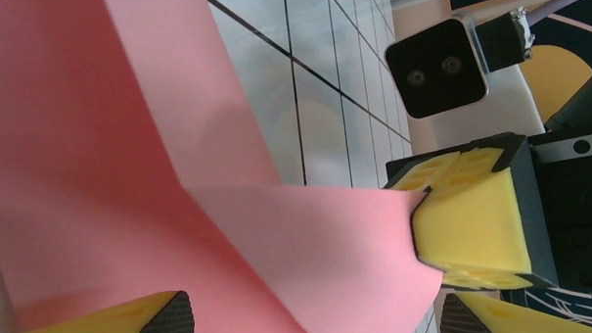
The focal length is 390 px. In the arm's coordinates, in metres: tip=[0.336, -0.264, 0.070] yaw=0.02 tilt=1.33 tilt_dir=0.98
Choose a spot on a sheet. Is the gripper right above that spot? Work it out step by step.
Sheet: at (147, 176)
Going straight down, the gripper lands at: (129, 317)
Offset right in the picture ≈ -0.005 m (measured parallel to the ground, though from here the point appears right of the landing spot)
Offset up in the picture ≈ 0.044 m
Picture right, in the arm's axes = (cos(yaw), sin(yaw)) = (cos(0.02), sin(0.02)) = (1.000, 0.020)
Picture up, in the arm's axes = (-sin(yaw), cos(yaw)) = (-0.020, 1.000)
Move = offset right · picture right + offset up · picture up = -0.005 · (1.000, 0.020) + 0.044 · (-0.020, 1.000) = (-0.006, 0.044) m
Goal = tip + move = (0.336, -0.264) + (-0.006, 0.044) = (0.330, -0.220) m
Distance to move = √((-0.006)² + 0.044²) = 0.044 m
Lined up (within 0.02 m)? 0.044 ≥ 0.02, so no
